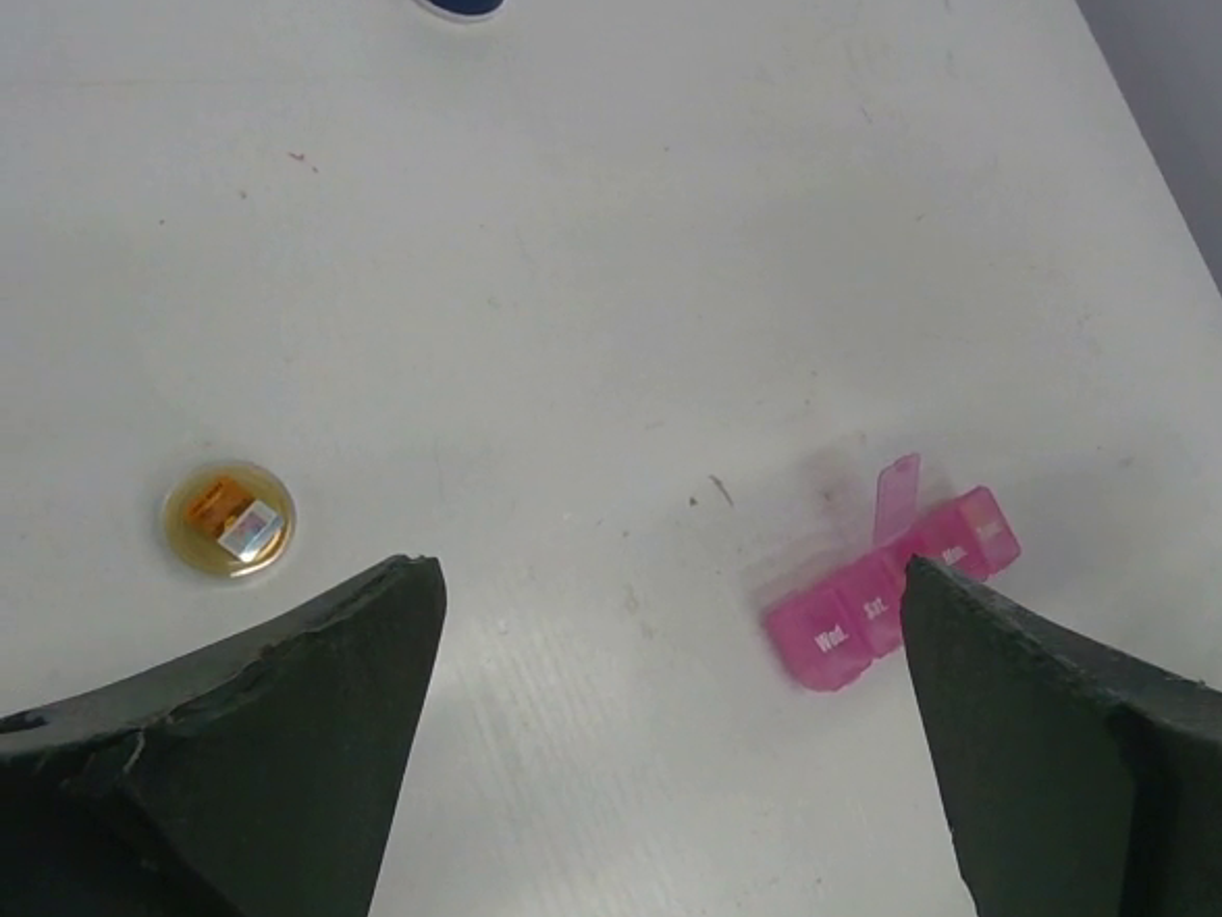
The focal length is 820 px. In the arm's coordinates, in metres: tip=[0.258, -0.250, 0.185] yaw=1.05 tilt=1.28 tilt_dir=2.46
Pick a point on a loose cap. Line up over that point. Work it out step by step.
Loose cap: at (229, 520)
Where the gripper would land: (455, 670)
Gap right in the picture ≈ -0.079 m
Gap up in the picture ≈ 0.039 m
Picture right, in the arm's axes = (cos(yaw), sin(yaw)) = (cos(1.05), sin(1.05)) = (0.498, 0.867)
Picture up, in the arm's axes = (-sin(yaw), cos(yaw)) = (-0.867, 0.498)
Move = gap right × picture right + gap up × picture up = -0.079 × (0.498, 0.867) + 0.039 × (-0.867, 0.498) = (-0.073, -0.049) m
New position = tip + move = (0.258, -0.250) + (-0.073, -0.049) = (0.185, -0.299) m
Length of the move = √((-0.073)² + (-0.049)²) = 0.088 m
Lined up to begin with (within 0.02 m)? 0.088 ≥ 0.02, so no
